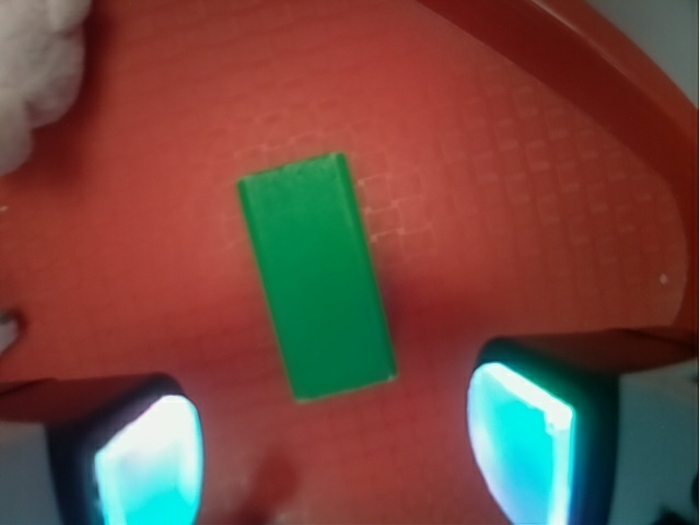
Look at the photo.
Question: i need the depth for the surface at [405, 172]
A rough figure will do. Say it as you would aloud.
Answer: Ten centimetres

Question: What depth would a depth sensor at the camera report for the surface at [630, 115]? A rough figure will do. Say it as you would aloud.
Answer: Nine centimetres

Question: Along the viewing direction, how far away is the surface at [581, 128]? A rough figure will do. Say it as you would aloud.
Answer: Ten centimetres

Question: Distance, the surface at [61, 166] to the surface at [610, 224]? A rough figure will do. Say it as you would aloud.
Answer: Sixteen centimetres

Question: Tell me the distance from the camera to the surface at [616, 181]. A rough figure will do. Say it as you would aloud.
Answer: Ten centimetres

Question: If you stretched a string from the surface at [127, 334] straight to the surface at [616, 181], how long would it be? A rough figure will do. Say it as you would aloud.
Answer: Fifteen centimetres

